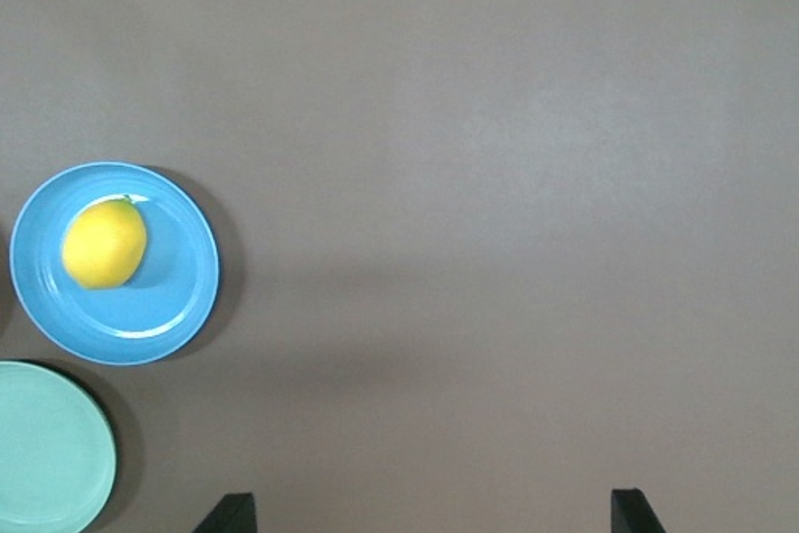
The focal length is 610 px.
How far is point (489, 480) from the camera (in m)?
0.646
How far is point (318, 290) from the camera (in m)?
0.618
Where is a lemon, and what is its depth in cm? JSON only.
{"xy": [103, 250], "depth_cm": 54.5}
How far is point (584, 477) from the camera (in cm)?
64.6
